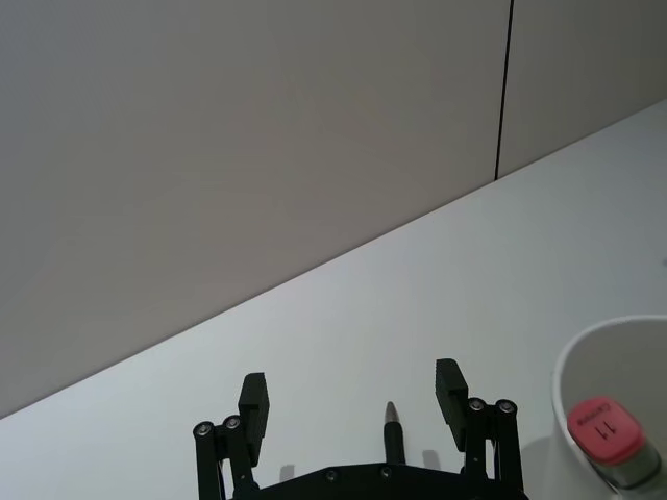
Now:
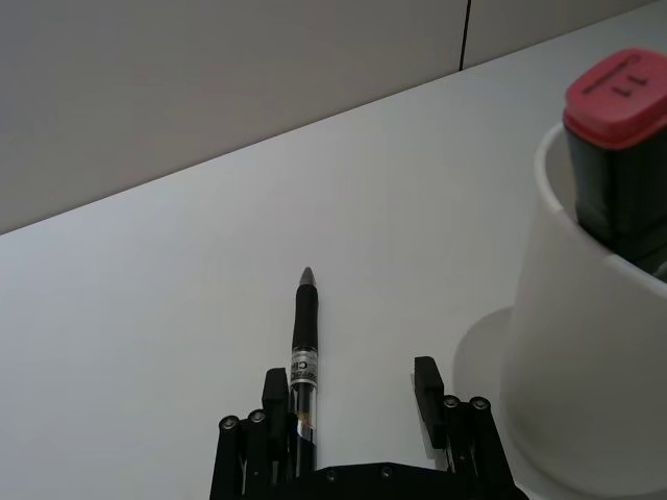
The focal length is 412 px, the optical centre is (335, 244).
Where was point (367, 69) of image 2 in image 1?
[415, 192]
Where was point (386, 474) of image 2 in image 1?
on the gripper
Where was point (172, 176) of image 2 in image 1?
[254, 303]
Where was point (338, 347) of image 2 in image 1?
hidden
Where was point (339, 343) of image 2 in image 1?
hidden
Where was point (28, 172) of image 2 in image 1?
[142, 314]
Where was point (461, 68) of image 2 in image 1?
[496, 177]
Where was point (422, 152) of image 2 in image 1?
[473, 271]
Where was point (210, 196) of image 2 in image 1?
[290, 324]
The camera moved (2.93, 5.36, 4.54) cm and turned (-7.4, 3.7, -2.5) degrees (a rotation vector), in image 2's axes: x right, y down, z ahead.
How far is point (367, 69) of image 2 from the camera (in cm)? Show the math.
Same point in image 1: (415, 192)
Lens distortion: small
With the camera's turn undone = (415, 192) rotated by (7.4, -3.7, 2.5) degrees = (393, 141)
Shift in y = 141 - 69 = 72 px
Pixels from centre = 141 - 244 = -103 px
Depth = (focal length × move down - pixels from centre × move ahead) / shift = (412 × 5.36 - (-103) × 4.54) / 72 = (2208.32 - (-467.62)) / 72 = 2675.94 / 72 = 37.2 cm
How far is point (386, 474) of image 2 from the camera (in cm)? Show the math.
Same point in image 1: it moves with the camera, so can't triangulate
Depth ≈ 12.1 cm
